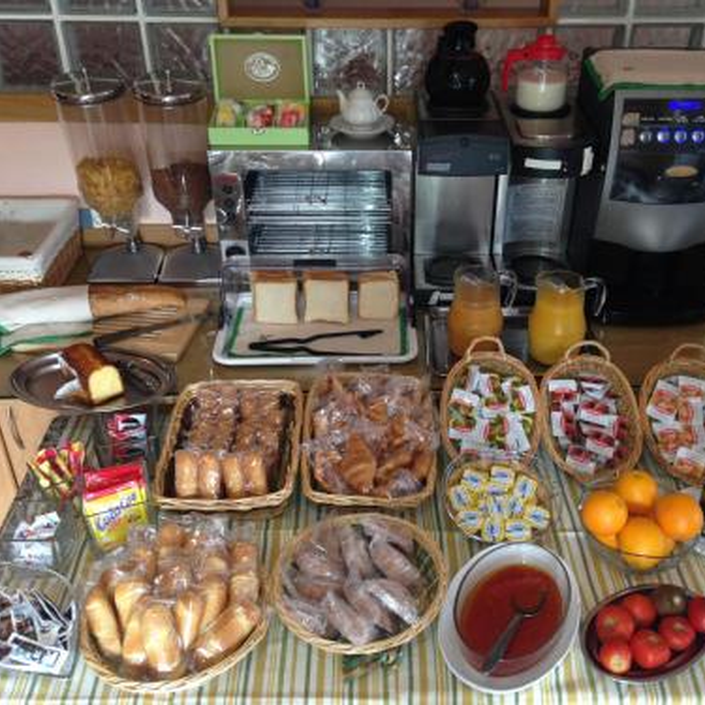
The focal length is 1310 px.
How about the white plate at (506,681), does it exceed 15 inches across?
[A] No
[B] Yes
A
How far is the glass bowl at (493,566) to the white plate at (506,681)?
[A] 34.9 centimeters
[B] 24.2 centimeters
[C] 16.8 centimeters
B
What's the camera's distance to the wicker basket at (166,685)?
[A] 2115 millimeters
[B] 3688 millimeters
A
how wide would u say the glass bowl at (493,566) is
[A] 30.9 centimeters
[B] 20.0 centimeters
B
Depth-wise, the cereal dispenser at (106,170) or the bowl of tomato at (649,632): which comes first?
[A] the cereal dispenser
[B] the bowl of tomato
B
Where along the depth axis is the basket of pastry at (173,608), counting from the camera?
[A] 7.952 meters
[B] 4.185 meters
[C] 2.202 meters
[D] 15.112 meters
C
